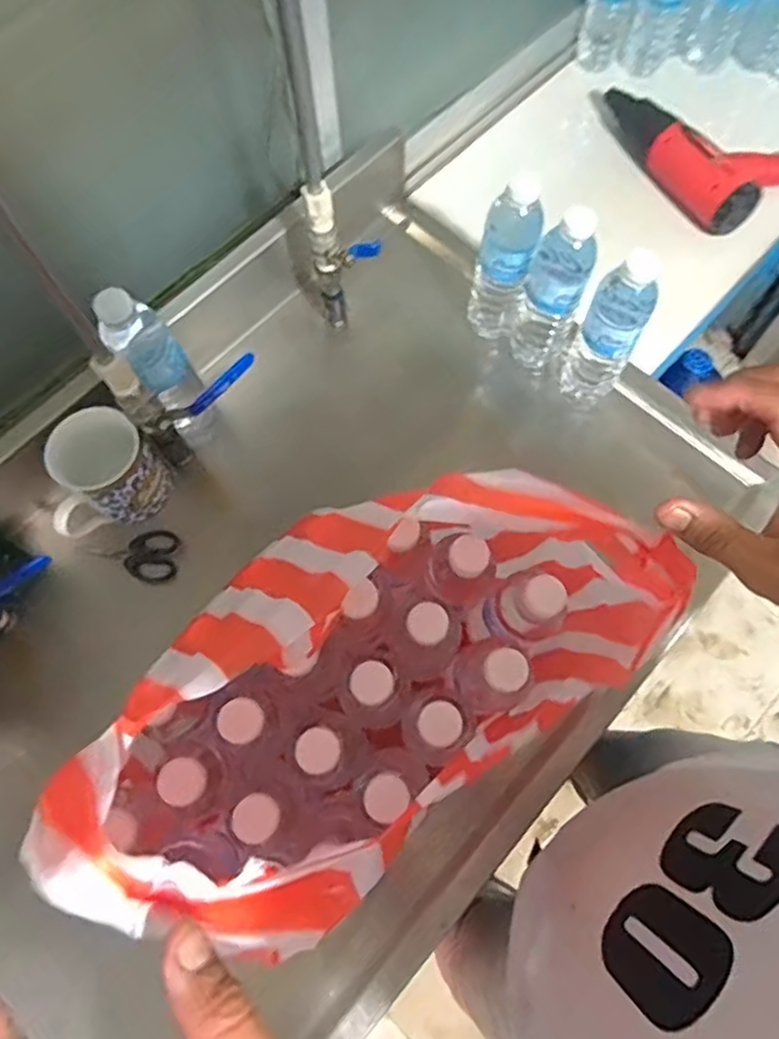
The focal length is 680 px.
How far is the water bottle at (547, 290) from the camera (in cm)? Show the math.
Edges: (583, 205), (523, 368)
True size ≈ 18.7 cm
Size in the image = √((583 - 523)² + (368 - 205)²) = 174 px
Distance = focal length · true size / size in the image = 680 · 18.7 / 174 = 73.1 cm
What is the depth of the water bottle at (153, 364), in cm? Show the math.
Edges: (97, 292), (214, 427)
True size ≈ 18.2 cm
Size in the image = √((214 - 97)² + (427 - 292)²) = 179 px
Distance = focal length · true size / size in the image = 680 · 18.2 / 179 = 69.1 cm
